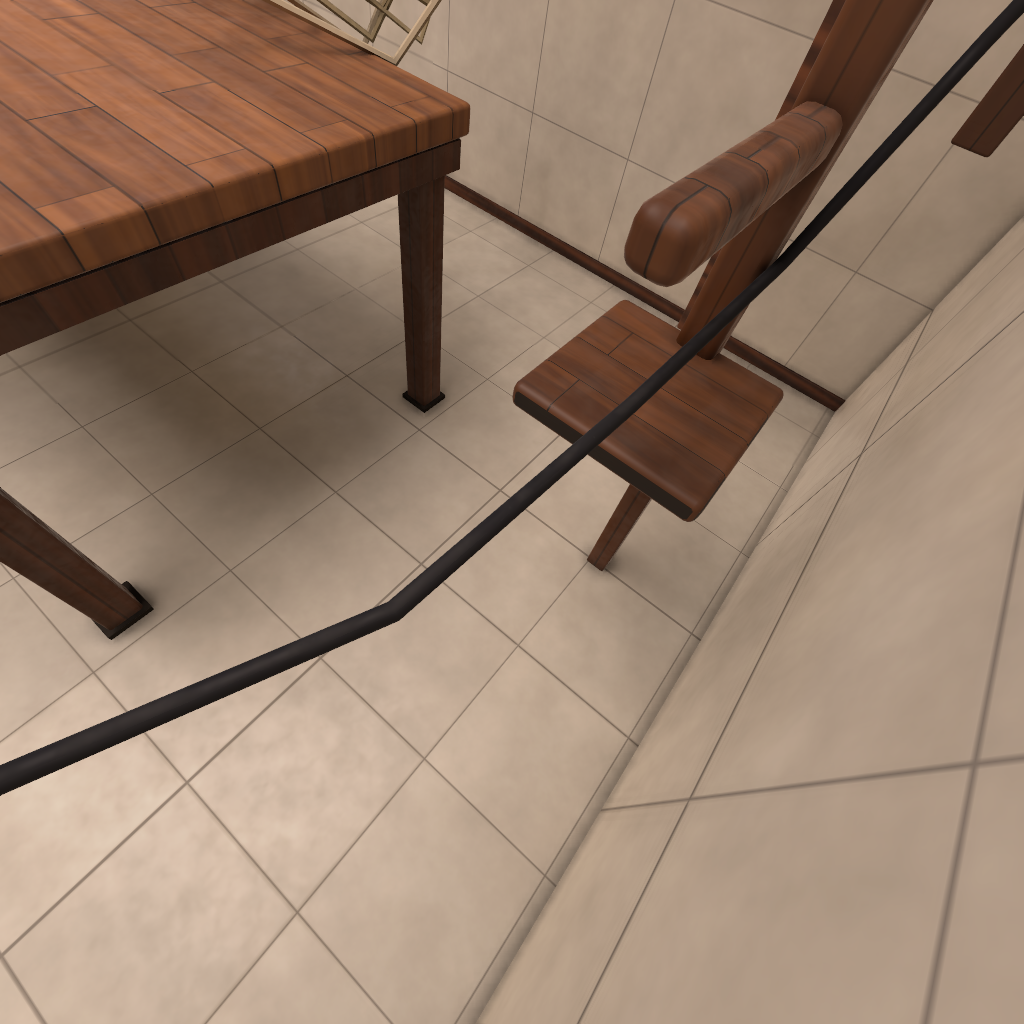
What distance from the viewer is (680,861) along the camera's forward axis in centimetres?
55.0

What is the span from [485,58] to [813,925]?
2.33 metres

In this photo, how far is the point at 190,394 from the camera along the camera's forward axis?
4.522 feet

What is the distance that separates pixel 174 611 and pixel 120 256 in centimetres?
73.8

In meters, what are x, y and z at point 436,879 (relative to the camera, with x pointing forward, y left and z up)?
(0.879, 0.133, -0.648)

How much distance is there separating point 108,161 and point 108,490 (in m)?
0.82

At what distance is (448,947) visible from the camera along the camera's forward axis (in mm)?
833

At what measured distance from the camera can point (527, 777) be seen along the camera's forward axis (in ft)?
3.23

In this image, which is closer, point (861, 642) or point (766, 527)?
point (861, 642)

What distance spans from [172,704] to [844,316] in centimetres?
188.0

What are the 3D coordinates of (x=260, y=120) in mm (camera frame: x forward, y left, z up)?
(739, 373, 580)

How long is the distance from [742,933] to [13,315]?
3.042ft

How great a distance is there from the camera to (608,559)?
120.0cm

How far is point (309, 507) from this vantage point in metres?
1.24

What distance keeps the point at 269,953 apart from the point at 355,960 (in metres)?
0.14

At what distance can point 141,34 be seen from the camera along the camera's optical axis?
843mm

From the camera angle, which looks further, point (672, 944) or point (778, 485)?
point (778, 485)

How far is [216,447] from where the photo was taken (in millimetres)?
1297

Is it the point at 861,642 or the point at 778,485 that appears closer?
the point at 861,642

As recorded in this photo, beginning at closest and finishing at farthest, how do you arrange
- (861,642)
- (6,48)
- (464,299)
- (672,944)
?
(672,944) → (861,642) → (6,48) → (464,299)

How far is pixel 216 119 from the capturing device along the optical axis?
28.46 inches

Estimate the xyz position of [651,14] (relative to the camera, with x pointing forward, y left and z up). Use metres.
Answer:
(1.376, -0.385, 1.373)

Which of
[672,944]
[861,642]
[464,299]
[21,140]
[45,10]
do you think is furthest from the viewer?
[464,299]
